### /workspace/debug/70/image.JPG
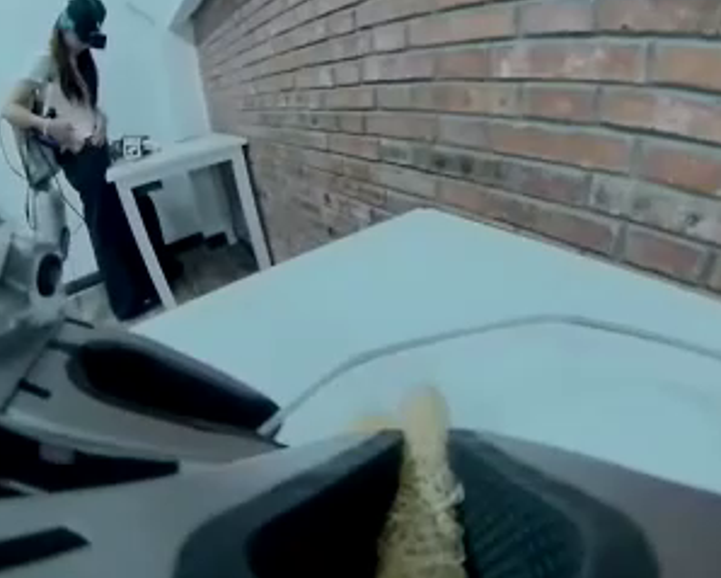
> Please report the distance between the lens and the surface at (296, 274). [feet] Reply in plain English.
Relative to the camera, the surface at (296, 274) sits at a depth of 1.4 ft.
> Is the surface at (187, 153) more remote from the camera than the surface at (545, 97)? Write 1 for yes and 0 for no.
1
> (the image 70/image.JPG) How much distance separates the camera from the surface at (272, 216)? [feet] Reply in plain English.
The depth of the surface at (272, 216) is 5.3 ft.
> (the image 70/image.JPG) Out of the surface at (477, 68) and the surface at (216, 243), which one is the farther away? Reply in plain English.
From the camera's viewpoint, the farther of the surface at (477, 68) and the surface at (216, 243) is the surface at (216, 243).
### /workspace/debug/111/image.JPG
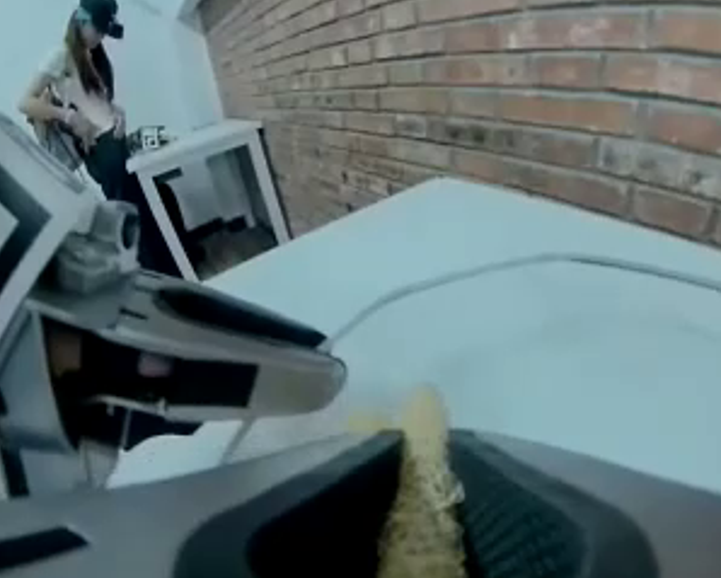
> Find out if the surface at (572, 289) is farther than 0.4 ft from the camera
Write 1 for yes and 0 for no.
1
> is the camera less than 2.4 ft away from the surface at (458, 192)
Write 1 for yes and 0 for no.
1
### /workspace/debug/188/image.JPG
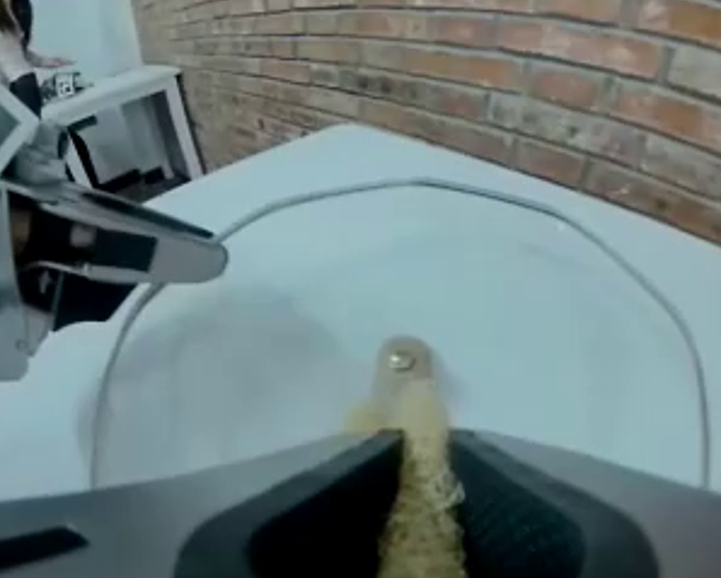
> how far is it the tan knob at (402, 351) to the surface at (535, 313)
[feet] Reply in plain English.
In the real scene, the tan knob at (402, 351) and the surface at (535, 313) are separated by 0.4 ft, point to point.
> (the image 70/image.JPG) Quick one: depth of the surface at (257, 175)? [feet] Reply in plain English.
The camera sees the surface at (257, 175) at a depth of 5.1 ft.
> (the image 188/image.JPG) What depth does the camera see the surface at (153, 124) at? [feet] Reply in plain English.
The surface at (153, 124) has a depth from the camera of 6.5 ft.
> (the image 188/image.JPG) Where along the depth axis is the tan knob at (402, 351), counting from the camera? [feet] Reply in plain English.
The depth of the tan knob at (402, 351) is 0.7 ft.
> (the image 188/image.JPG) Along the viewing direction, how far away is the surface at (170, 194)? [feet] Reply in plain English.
The surface at (170, 194) is at a depth of 1.5 ft.
